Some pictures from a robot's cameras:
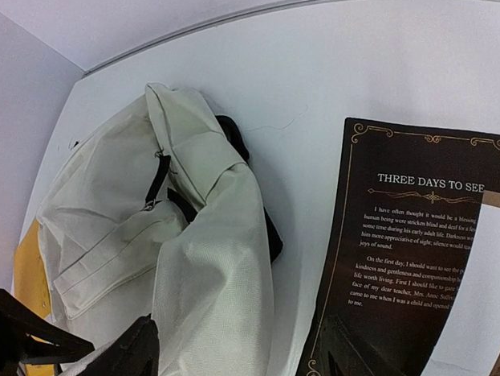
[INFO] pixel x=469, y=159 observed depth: 6.5 in
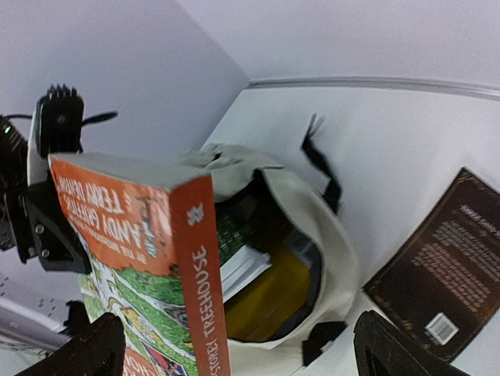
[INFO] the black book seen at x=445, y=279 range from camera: 9.8 in
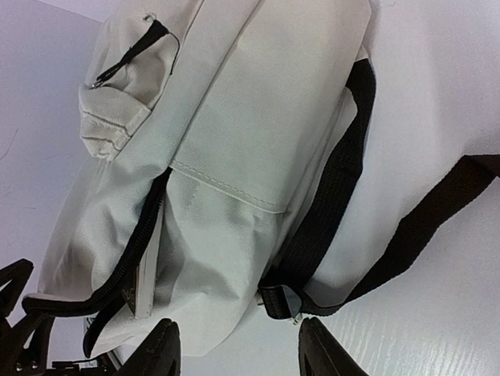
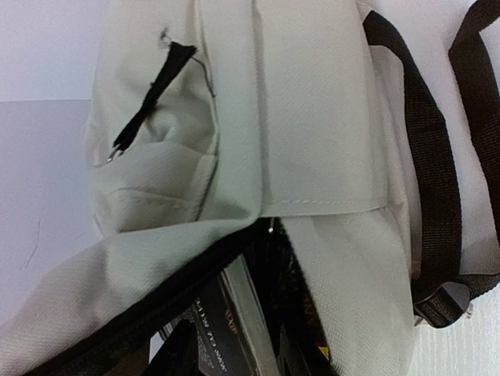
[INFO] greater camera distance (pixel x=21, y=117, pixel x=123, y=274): Pixel x=21, y=117
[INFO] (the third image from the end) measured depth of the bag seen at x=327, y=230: 12.6 in
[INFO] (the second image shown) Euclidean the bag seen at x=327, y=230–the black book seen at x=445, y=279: 6.2 in
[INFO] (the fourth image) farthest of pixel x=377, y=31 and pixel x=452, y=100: Pixel x=377, y=31
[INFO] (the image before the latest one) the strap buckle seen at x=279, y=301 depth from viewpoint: 7.4 in
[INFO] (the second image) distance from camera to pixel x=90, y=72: 21.9 in
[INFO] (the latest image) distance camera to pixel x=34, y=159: 20.8 in
